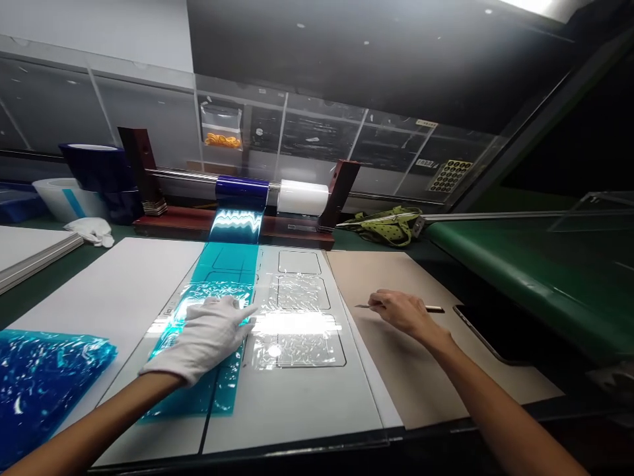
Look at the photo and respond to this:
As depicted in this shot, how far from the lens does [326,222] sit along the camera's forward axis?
62.5 cm

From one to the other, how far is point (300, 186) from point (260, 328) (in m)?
0.445

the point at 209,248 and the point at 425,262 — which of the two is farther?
the point at 425,262

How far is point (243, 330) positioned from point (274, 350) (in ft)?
0.229

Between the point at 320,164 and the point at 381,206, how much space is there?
0.336 m

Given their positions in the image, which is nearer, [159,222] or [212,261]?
[212,261]

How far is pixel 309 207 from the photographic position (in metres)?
0.568

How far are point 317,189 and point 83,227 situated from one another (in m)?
0.636

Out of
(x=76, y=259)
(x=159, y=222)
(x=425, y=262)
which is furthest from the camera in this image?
(x=425, y=262)

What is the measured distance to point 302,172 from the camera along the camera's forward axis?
73.2 cm

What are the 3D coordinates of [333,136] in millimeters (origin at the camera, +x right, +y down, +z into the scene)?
(45, -391, 596)

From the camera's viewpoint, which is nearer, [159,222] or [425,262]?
[159,222]

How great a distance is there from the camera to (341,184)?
0.565m

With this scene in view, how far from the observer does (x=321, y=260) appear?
0.604m

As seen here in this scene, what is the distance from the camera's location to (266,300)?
41.7cm

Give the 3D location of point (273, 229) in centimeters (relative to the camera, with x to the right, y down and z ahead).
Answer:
(-12.1, -3.3, 55.0)

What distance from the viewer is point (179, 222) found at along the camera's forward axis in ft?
1.826

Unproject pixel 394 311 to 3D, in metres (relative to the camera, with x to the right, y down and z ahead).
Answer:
(0.127, 0.161, 0.351)

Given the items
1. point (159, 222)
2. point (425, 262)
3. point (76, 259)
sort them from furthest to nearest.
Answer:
1. point (425, 262)
2. point (159, 222)
3. point (76, 259)

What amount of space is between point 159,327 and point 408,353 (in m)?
0.441

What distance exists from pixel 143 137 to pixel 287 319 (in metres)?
0.615

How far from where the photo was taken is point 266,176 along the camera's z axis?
663 mm

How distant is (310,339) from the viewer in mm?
362
